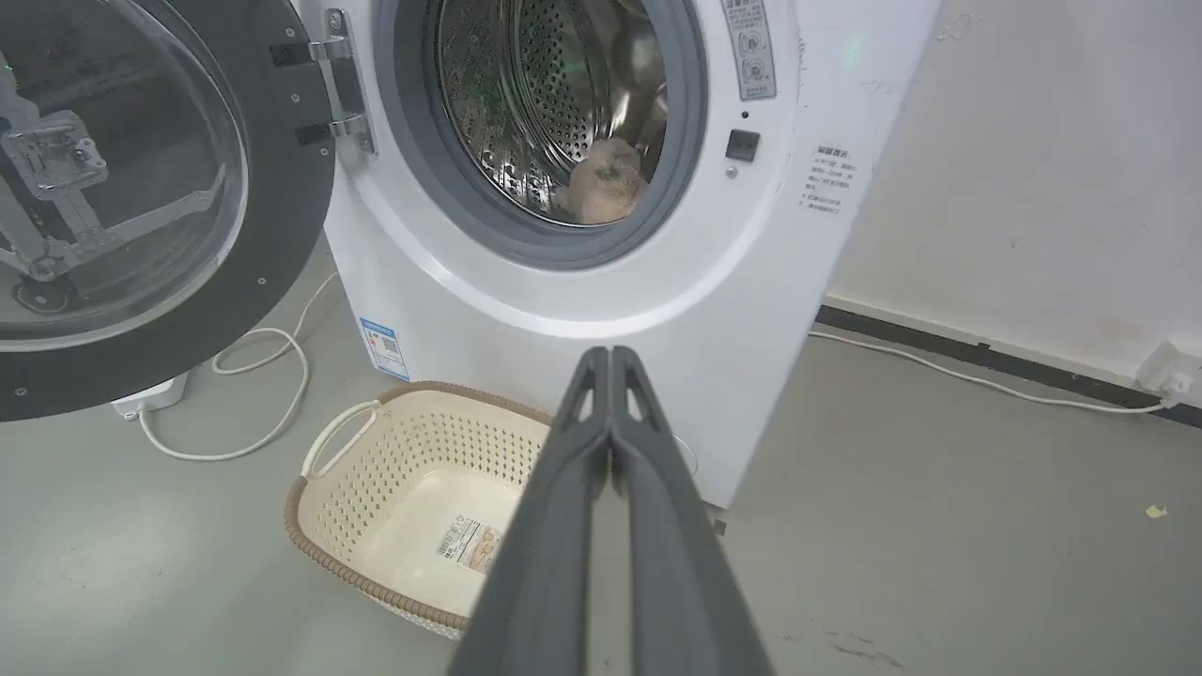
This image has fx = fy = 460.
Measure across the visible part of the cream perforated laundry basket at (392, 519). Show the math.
Physical size ≈ 25.0 cm
Endpoints: (362, 591), (450, 386)
Size in pixels = sqrt((450 - 362)^2 + (591 - 386)^2) = 223 px
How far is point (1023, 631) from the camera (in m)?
0.527
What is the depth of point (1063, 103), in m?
0.632
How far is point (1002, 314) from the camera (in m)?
0.828
